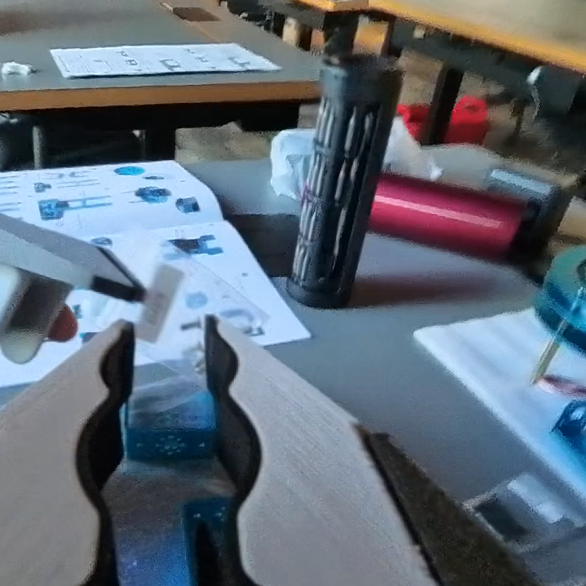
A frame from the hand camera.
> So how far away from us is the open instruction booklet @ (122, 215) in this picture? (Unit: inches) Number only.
22.9
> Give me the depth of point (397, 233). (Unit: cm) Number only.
62.4
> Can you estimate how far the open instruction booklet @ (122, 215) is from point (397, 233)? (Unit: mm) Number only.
279
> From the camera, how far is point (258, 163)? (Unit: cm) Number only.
78.1
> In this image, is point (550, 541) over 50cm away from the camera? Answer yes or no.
no
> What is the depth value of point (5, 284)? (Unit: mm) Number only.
195
